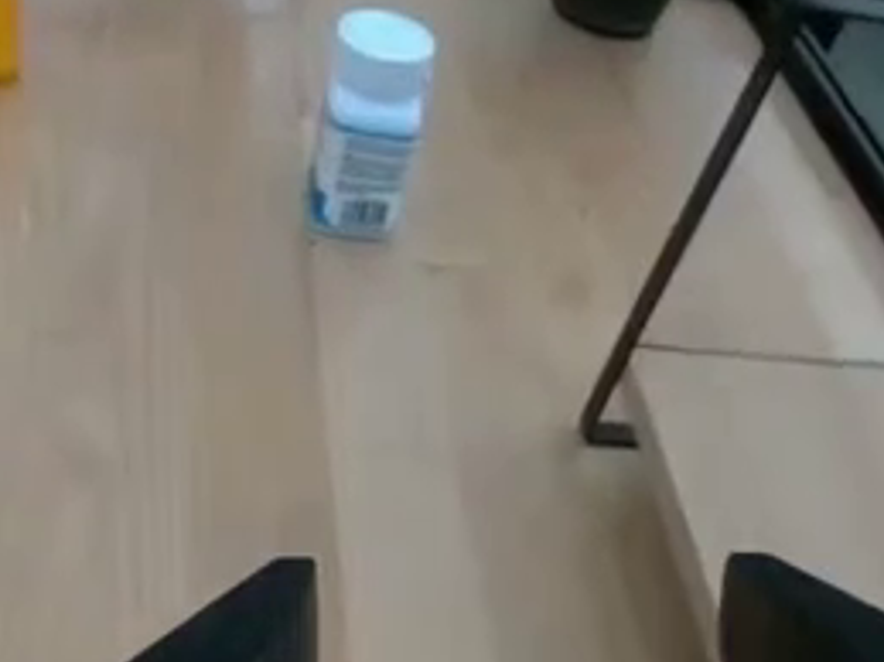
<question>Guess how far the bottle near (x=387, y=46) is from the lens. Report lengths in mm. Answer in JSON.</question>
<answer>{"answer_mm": 422}</answer>
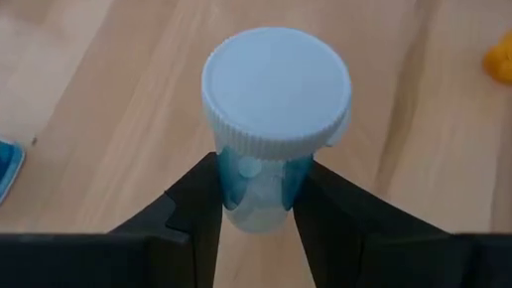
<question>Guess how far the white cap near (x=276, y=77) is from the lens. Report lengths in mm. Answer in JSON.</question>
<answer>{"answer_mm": 55}</answer>
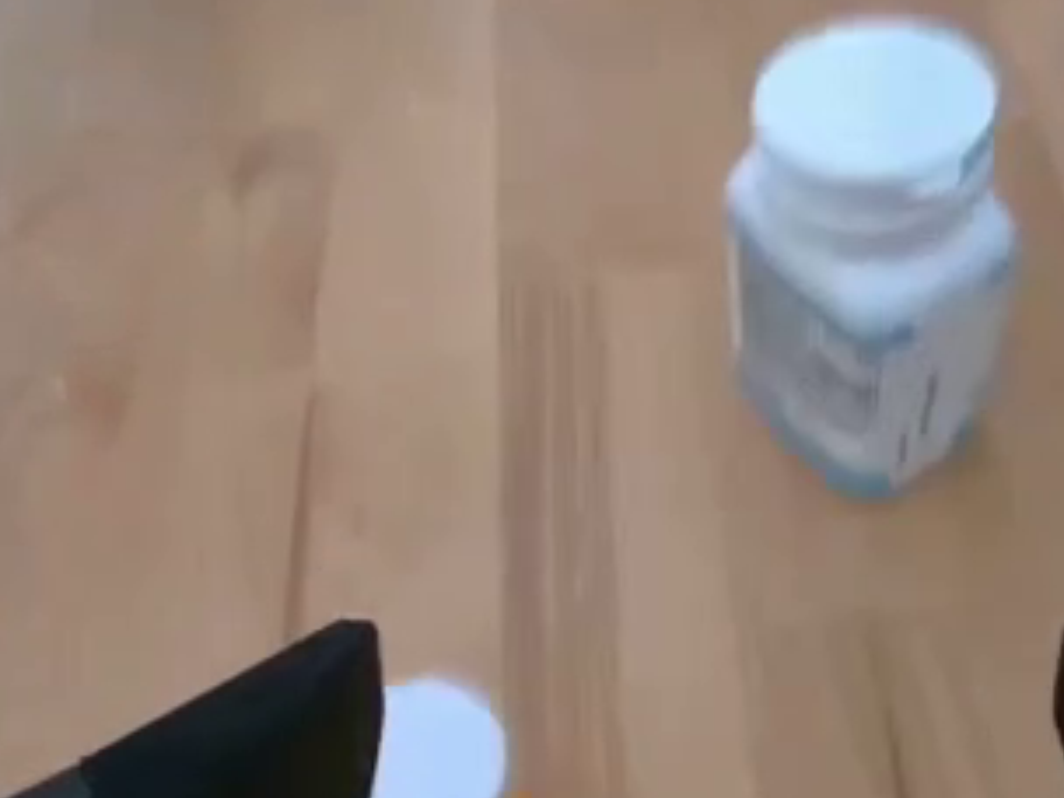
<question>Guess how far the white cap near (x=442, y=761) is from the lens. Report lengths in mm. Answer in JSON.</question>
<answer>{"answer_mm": 154}</answer>
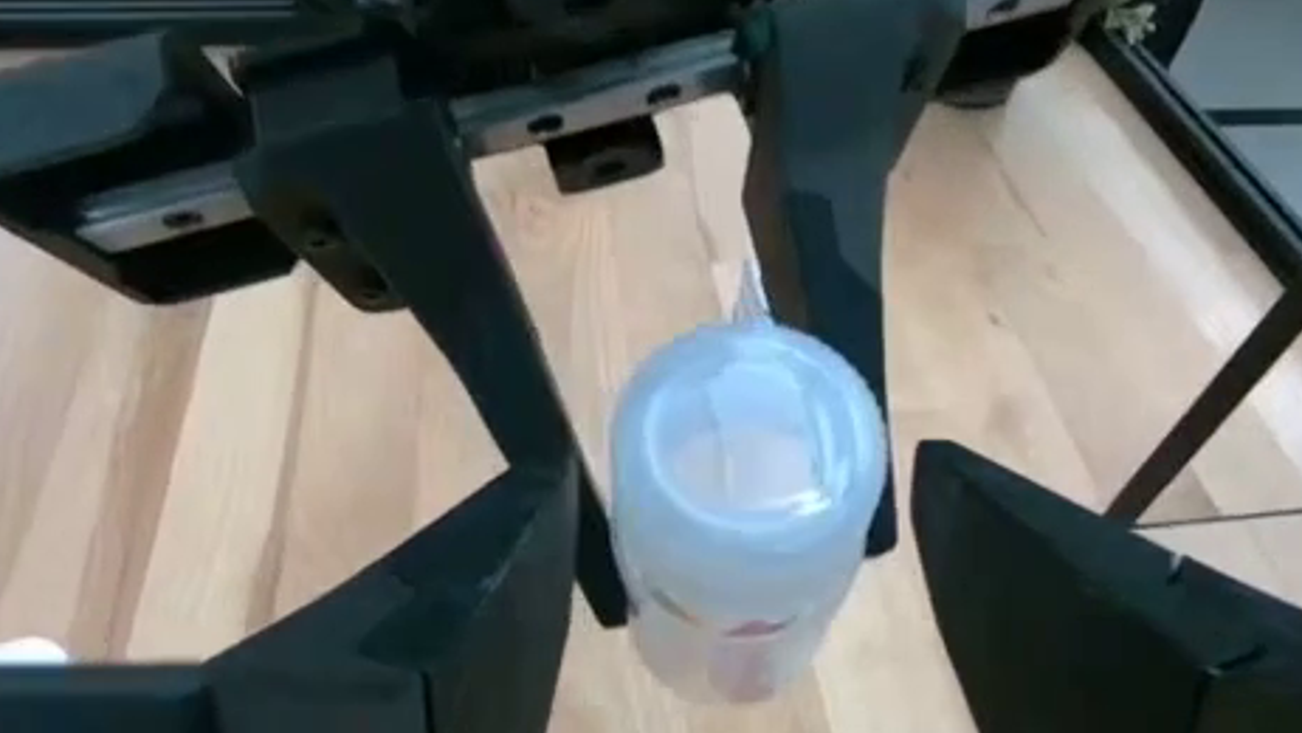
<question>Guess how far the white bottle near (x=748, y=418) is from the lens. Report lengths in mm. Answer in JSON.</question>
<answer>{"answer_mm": 105}</answer>
